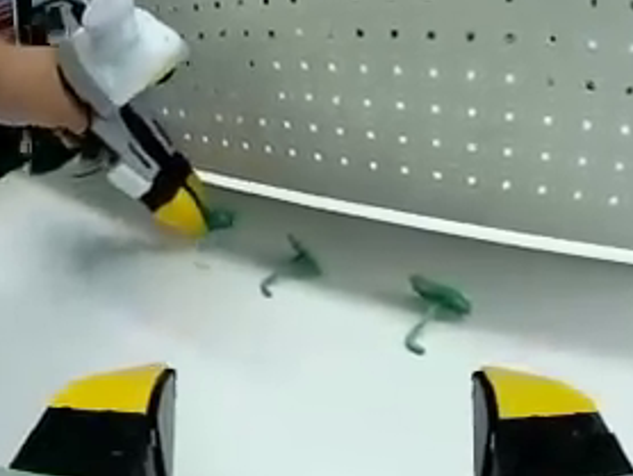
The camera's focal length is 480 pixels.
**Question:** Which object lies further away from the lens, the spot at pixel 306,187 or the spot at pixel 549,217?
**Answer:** The spot at pixel 306,187 is the farther one.

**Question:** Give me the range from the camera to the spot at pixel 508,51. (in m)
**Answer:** 0.261 metres, roughly.

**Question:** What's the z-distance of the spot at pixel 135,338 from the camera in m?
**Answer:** Roughly 0.315 metres.

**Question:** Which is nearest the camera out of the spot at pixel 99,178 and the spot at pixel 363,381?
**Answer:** the spot at pixel 363,381

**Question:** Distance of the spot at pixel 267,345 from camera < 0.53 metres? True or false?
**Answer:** true

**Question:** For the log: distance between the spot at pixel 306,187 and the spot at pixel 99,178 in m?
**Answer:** About 0.276 metres.

